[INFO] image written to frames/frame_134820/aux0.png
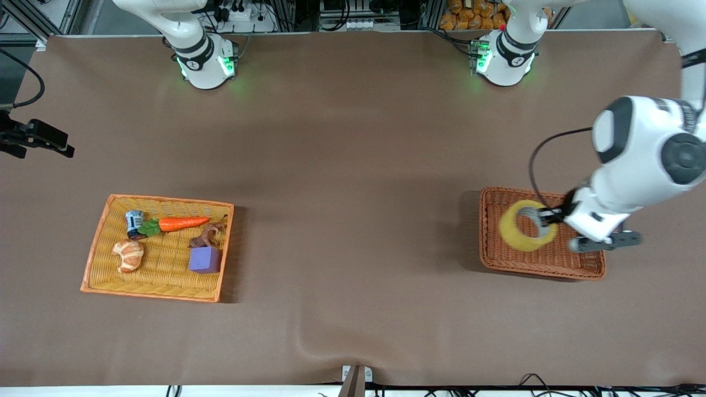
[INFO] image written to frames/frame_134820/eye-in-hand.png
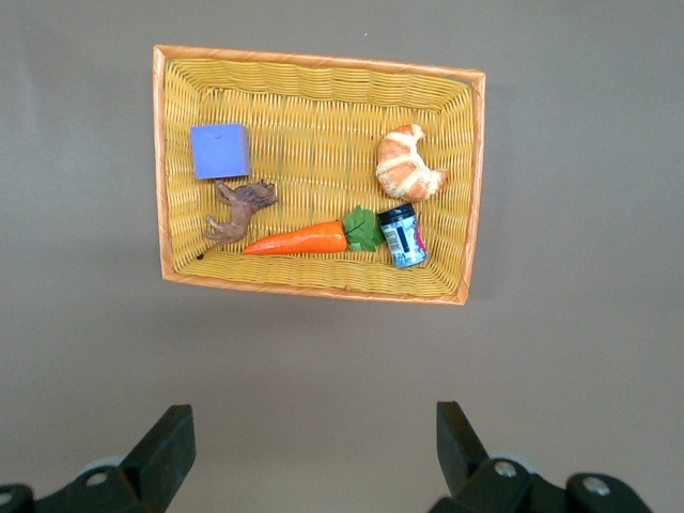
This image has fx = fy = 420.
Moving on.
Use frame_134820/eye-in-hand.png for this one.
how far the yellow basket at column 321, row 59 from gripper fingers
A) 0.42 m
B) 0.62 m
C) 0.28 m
A
